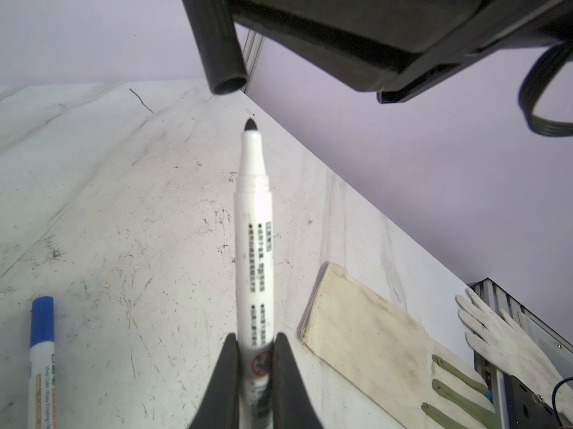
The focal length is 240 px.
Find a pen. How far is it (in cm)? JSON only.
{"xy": [253, 194], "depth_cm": 7.0}
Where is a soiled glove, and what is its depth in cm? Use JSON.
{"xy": [504, 343], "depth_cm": 39.3}
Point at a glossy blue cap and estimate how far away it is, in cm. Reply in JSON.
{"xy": [43, 304], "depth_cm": 19.2}
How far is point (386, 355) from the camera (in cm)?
29.2
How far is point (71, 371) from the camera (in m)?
0.184
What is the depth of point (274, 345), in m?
0.077
